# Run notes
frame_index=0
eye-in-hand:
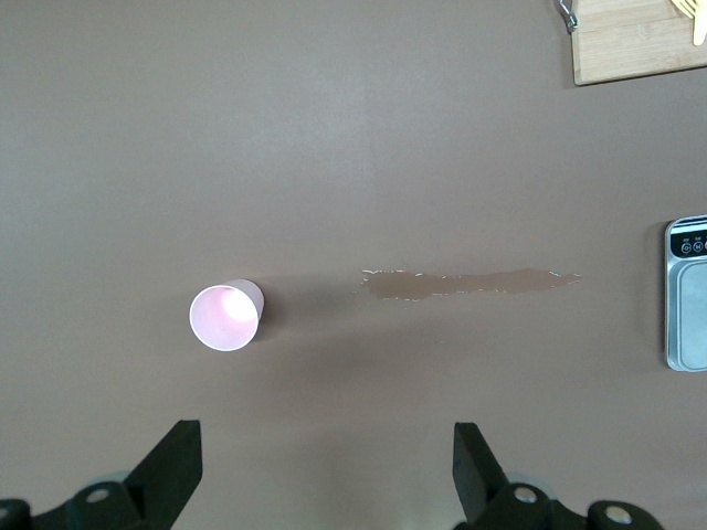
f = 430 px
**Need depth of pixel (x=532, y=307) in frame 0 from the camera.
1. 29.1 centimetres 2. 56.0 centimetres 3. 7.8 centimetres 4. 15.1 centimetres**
2

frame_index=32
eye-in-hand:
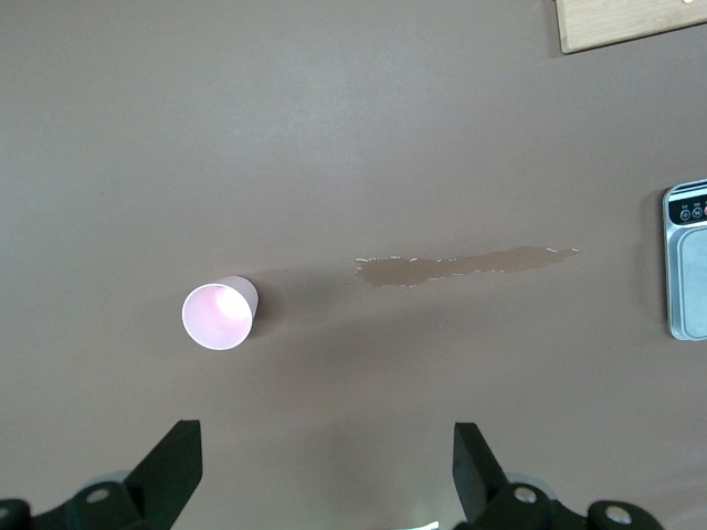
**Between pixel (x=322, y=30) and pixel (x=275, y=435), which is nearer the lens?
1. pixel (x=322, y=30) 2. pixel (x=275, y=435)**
1

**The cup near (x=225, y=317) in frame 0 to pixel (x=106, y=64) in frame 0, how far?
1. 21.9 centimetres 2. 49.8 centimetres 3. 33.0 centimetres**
3

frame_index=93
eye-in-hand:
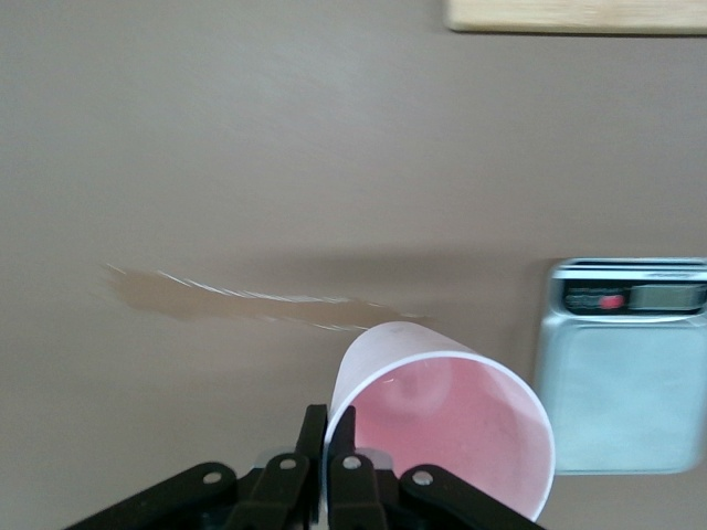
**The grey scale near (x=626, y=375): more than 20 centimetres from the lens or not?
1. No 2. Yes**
2

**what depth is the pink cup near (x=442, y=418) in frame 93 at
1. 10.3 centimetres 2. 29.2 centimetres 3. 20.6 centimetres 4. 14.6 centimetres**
3

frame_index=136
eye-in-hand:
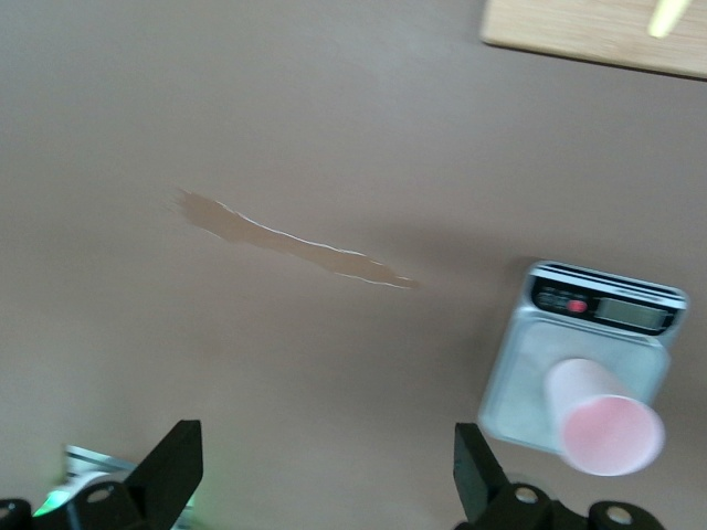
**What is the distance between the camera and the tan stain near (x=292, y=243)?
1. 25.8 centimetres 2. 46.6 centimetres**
2

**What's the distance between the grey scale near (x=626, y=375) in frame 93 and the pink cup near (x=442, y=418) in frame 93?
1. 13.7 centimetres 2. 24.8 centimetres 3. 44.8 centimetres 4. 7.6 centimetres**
2

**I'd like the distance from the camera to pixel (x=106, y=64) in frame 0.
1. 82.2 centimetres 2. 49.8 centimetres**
2

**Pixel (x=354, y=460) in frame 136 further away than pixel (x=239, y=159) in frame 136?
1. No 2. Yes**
2

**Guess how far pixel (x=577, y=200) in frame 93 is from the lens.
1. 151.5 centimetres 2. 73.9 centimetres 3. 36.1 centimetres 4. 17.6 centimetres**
3

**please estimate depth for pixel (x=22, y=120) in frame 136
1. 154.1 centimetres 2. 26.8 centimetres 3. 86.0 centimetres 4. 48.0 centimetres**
4

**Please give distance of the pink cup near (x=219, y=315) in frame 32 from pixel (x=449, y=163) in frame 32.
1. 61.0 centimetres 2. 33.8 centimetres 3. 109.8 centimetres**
2

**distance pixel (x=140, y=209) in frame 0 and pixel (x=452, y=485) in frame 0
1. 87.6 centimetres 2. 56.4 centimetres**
2

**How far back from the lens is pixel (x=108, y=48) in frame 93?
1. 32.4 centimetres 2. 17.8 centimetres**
1

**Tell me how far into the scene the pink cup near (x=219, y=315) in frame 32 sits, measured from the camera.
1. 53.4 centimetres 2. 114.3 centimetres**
1

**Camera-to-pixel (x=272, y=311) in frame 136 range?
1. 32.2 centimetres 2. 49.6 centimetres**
2

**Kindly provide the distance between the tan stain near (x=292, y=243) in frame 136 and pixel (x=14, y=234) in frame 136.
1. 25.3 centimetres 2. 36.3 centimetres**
2

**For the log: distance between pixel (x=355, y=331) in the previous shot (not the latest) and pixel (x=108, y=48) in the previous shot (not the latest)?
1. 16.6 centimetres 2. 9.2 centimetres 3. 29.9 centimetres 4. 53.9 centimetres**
3

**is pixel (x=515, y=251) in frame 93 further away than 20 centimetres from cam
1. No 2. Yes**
2

